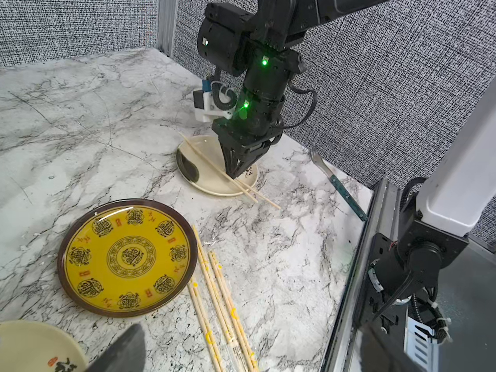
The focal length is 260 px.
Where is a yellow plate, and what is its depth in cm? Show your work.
Position in the image: (127, 255)
Edges: (127, 199), (127, 316)
Size in the image = 316 - 199 = 117 px
True size ≈ 14.0 cm
Distance from the camera = focal length × true size / size in the image = 260 × 14.0 / 117 = 31.1 cm
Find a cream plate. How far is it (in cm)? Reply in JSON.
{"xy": [2, 369], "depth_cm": 21.4}
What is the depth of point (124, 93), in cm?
53.0
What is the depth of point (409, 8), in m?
0.492
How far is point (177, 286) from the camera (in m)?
0.295
